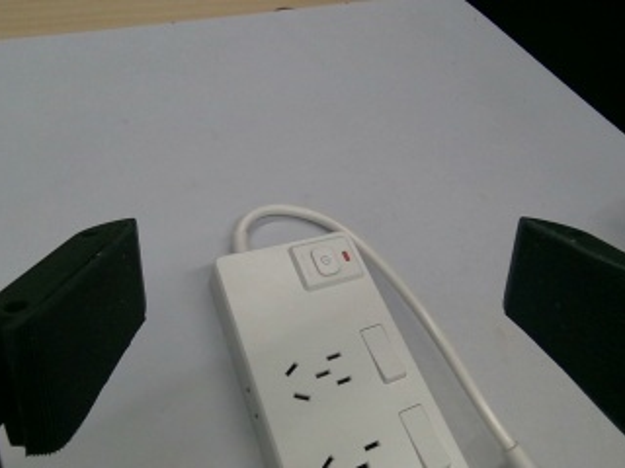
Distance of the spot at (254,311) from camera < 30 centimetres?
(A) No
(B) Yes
(B) Yes
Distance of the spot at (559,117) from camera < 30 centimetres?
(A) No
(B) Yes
(A) No
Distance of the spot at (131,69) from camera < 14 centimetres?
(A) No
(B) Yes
(A) No
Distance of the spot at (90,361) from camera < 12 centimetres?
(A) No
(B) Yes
(B) Yes
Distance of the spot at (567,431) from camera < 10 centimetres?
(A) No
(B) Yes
(A) No
